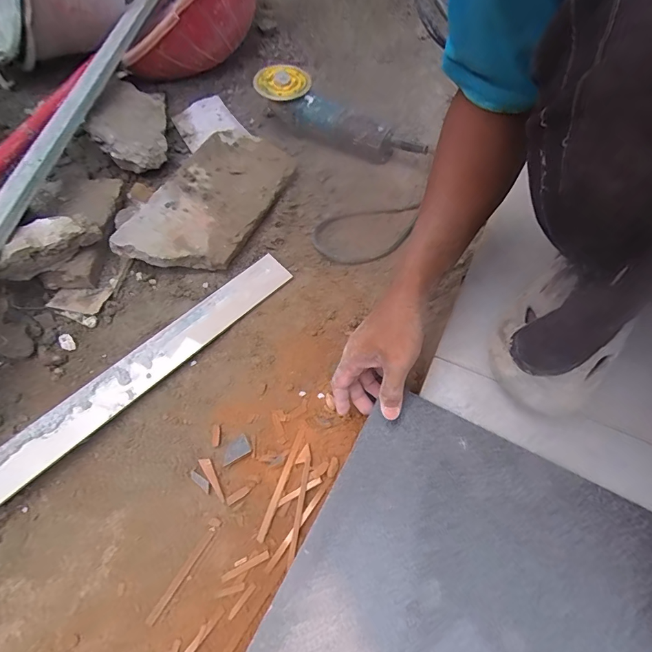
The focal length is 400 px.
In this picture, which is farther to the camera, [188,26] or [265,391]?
[188,26]

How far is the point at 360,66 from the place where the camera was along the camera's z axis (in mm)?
874

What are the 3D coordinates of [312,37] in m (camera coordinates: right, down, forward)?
(-0.033, -0.699, 0.958)

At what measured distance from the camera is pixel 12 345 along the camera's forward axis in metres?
0.524

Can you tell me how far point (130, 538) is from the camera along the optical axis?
1.418 feet

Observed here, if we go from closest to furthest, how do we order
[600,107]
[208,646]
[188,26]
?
1. [600,107]
2. [208,646]
3. [188,26]

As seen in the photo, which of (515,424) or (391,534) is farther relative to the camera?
(515,424)

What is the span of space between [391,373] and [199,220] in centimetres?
37.5

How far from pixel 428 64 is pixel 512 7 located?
0.683 metres

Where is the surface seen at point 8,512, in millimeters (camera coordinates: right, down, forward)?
(-351, 206, 437)

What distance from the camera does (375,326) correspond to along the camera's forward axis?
38.7 centimetres

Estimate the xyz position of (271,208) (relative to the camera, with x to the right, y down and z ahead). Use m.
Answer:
(-0.087, -0.187, 0.627)

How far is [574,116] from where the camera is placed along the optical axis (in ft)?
0.561

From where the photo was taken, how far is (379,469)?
0.397 meters

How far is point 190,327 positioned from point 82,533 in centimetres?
26.0

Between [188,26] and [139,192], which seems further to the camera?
[188,26]

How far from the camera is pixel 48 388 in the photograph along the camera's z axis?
513mm

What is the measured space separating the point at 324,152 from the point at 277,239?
0.215 m

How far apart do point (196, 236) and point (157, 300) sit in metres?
0.110

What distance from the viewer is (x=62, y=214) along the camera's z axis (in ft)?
1.831

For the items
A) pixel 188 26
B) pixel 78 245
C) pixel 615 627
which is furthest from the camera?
pixel 188 26

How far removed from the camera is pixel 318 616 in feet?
1.114

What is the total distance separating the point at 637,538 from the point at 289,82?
2.608 feet
